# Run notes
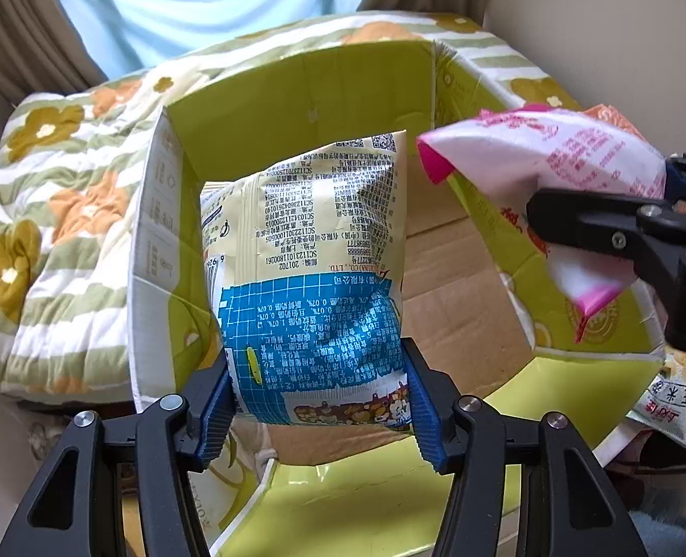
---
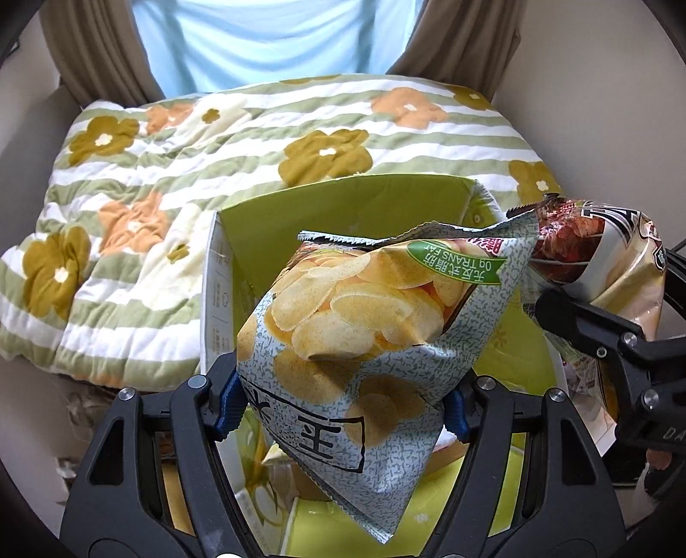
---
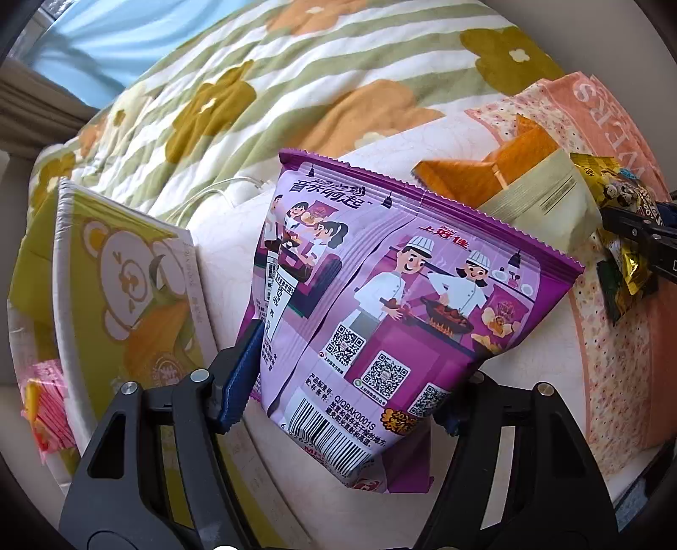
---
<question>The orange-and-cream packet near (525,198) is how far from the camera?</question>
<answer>9.7 cm.</answer>
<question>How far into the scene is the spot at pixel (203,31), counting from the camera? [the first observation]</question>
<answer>Somewhere near 92.4 cm.</answer>
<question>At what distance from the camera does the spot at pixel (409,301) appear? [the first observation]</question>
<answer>I'd say 24.8 cm.</answer>
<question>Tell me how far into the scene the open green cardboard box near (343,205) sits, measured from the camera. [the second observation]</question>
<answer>23.6 cm from the camera.</answer>
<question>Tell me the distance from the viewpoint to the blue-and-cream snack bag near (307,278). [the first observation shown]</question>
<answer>It's about 8.9 cm away.</answer>
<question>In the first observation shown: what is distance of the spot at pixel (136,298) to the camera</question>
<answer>Somewhere near 12.6 cm.</answer>
